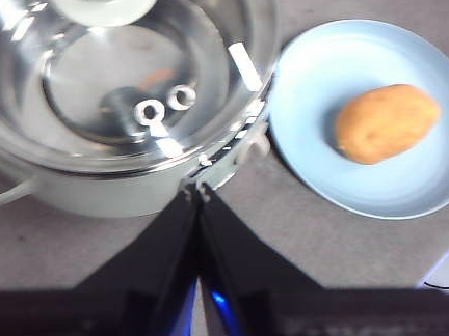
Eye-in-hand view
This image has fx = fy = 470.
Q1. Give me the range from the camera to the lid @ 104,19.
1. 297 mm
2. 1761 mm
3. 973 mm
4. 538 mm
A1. 1. 297 mm

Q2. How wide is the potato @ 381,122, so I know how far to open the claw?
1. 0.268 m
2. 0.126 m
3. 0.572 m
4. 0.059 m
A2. 4. 0.059 m

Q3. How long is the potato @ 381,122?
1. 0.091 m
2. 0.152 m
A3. 1. 0.091 m

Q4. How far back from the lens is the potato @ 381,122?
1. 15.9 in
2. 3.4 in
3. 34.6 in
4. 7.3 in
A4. 1. 15.9 in

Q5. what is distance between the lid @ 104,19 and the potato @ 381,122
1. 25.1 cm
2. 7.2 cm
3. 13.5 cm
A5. 1. 25.1 cm

